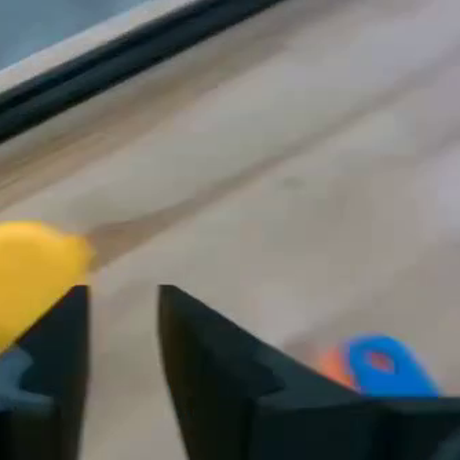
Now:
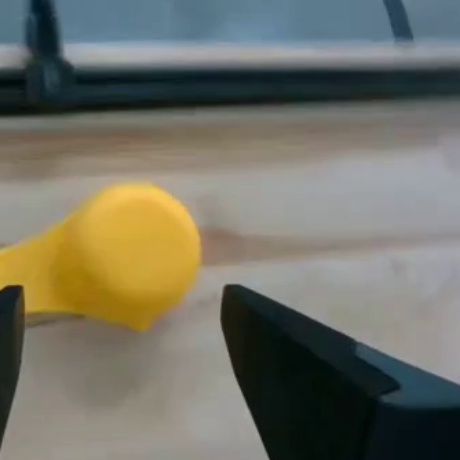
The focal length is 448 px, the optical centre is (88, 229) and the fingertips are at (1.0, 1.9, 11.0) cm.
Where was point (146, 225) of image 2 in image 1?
[14, 263]
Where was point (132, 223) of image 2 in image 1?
[0, 267]
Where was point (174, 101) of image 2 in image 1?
[8, 130]
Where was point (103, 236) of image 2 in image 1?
out of view
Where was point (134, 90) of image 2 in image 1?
out of view
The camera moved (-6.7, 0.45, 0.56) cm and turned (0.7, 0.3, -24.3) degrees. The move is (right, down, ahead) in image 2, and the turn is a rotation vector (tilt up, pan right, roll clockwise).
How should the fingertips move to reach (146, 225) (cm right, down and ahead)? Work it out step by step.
In image 1: (14, 263)
Lens distortion: small
With the camera's turn undone = (14, 263) rotated by (-0.7, -0.3, 24.3) degrees = (3, 234)
Disparity in x = 3 − 146 = -143 px
Pixels from centre = 3 − 88 = -85 px
Depth = (focal length × move right − pixels from centre × move ahead) / disparity = (448 × (-6.7) − (-85) × 0.56) / (-143) = (-3001.6 − (-47.6)) / (-143) = -2954 / (-143) = 20.7 cm
Right of the camera = (x − centre x) × depth / focal length = (146 − 88) × 20.7 / 448 = 2.7 cm
Down from the camera = (y − centre y) × depth / focal length = (225 − 229) × 20.7 / 448 = -0.2 cm
From the fingertips = (right, down, depth) − fingertips = (2.7, -0.2, 20.7) − (1.0, 1.9, 11.0) = (1.7, -2.1, 9.7) cm
Would closing now pinch that exact spot? no
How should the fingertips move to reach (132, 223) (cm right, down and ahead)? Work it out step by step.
In image 1: (0, 267)
Lens distortion: small
With the camera's turn undone = (0, 267) rotated by (-0.7, -0.3, 24.3) degrees = (-11, 232)
Disparity in x = -11 − 132 = -143 px
Pixels from centre = -11 − 88 = -99 px
Depth = (focal length × move right − pixels from centre × move ahead) / disparity = (448 × (-6.7) − (-99) × 0.56) / (-143) = (-3001.6 − (-55.44)) / (-143) = -2946.16 / (-143) = 20.6 cm
Right of the camera = (x − centre x) × depth / focal length = (132 − 88) × 20.6 / 448 = 2.0 cm
Down from the camera = (y − centre y) × depth / focal length = (223 − 229) × 20.6 / 448 = -0.3 cm
From the fingertips = (right, down, depth) − fingertips = (2.0, -0.3, 20.6) − (1.0, 1.9, 11.0) = (1.0, -2.2, 9.6) cm
Would closing now pinch that exact spot? no
